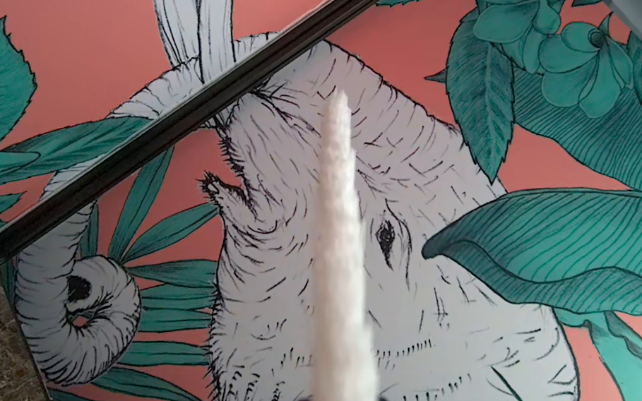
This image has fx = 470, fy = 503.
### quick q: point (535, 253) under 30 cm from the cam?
No

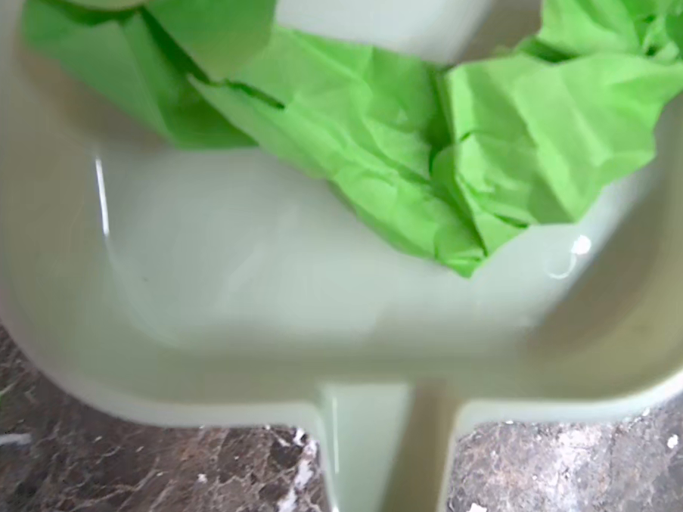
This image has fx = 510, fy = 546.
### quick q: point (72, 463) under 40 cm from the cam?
Yes

